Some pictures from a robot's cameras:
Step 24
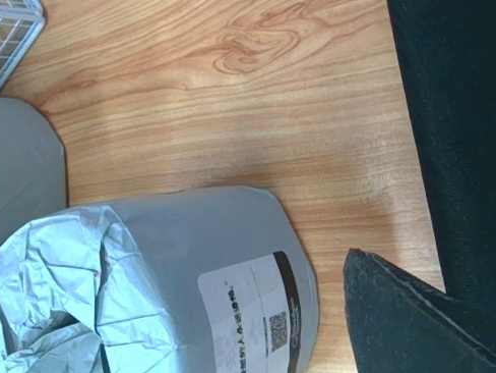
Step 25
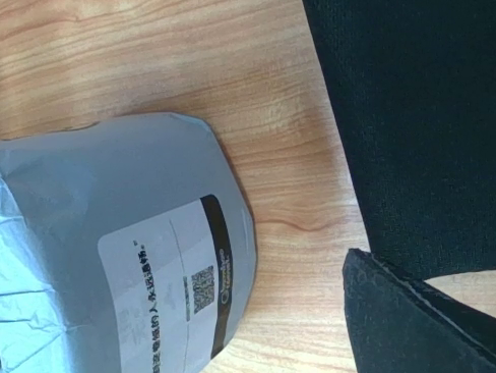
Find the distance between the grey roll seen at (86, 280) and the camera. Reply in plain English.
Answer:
The depth is 183 mm.
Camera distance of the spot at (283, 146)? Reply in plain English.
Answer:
Approximately 252 mm.
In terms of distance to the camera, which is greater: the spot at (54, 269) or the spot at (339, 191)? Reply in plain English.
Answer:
It's the spot at (339, 191).
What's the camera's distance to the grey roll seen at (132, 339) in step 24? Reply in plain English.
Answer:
218 mm or so.
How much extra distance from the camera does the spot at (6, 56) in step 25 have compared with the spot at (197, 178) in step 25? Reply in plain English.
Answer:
Around 67 mm, I think.
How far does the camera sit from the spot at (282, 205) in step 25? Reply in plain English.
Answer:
Around 258 mm.
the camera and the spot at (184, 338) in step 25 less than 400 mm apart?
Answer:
yep
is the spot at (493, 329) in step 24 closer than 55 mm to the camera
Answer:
nope
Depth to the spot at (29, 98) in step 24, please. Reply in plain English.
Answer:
Close to 382 mm.
